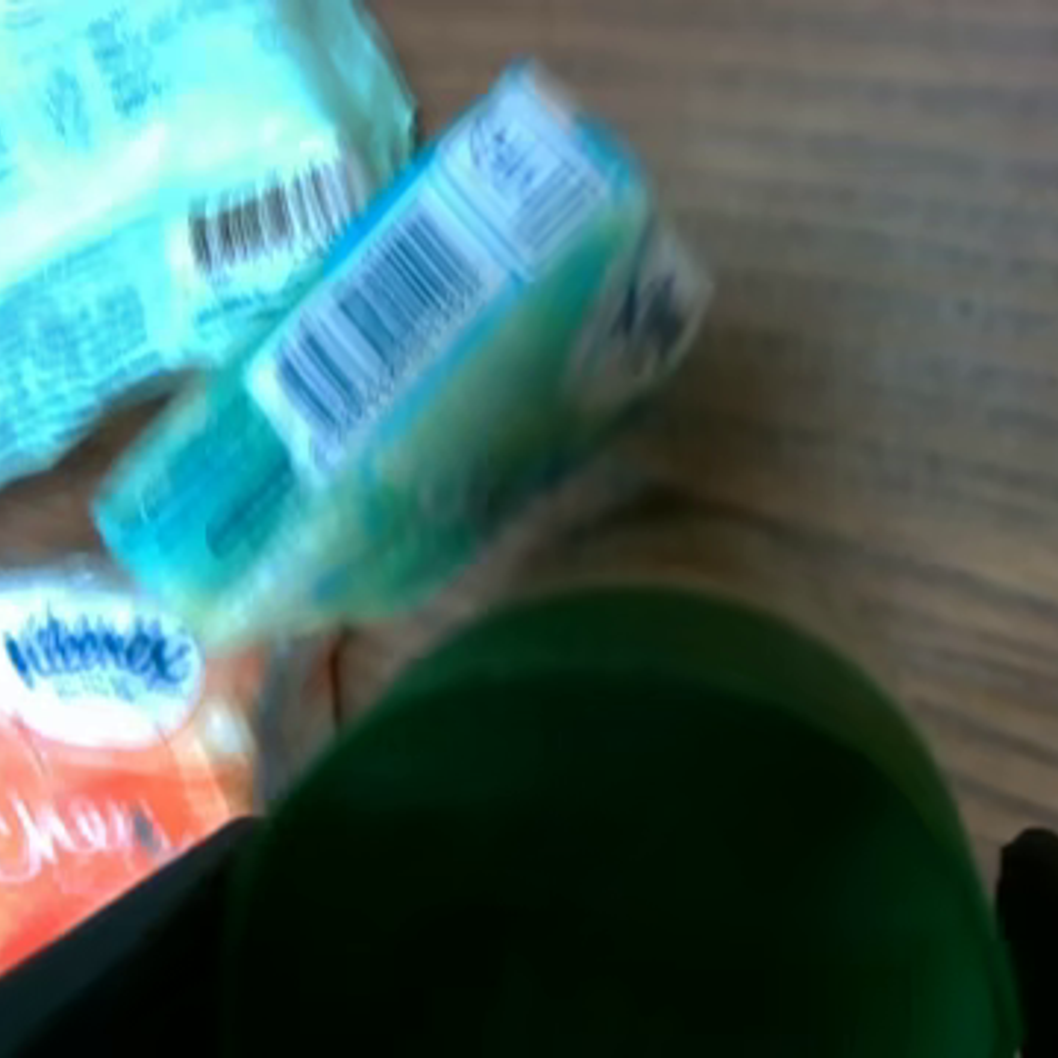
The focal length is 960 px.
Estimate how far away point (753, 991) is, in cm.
7.3
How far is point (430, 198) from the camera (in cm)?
10.1
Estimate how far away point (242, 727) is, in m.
0.14
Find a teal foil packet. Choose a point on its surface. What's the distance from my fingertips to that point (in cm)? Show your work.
Where the fingertips would meet: at (665, 875), depth ≈ 9.5 cm
Teal foil packet: at (495, 321), depth ≈ 10.0 cm
Forward = object depth - fingertip depth = 10.0 - 9.5 = 0.5 cm
Right of the fingertips ≈ -1.8 cm
Down from the fingertips ≈ -5.6 cm
Distance = √(forward² + right² + down²) = √(0.5² + (-1.8)² + (-5.6)²) = 5.9 cm
